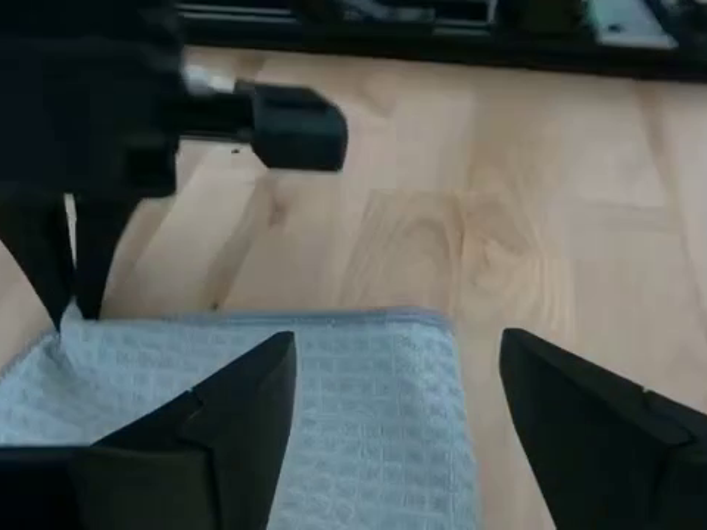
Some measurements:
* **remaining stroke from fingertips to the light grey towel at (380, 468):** 2.4cm
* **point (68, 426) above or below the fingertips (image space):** below
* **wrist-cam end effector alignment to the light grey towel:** 0.1cm left, 5.9cm down
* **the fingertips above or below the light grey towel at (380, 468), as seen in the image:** above
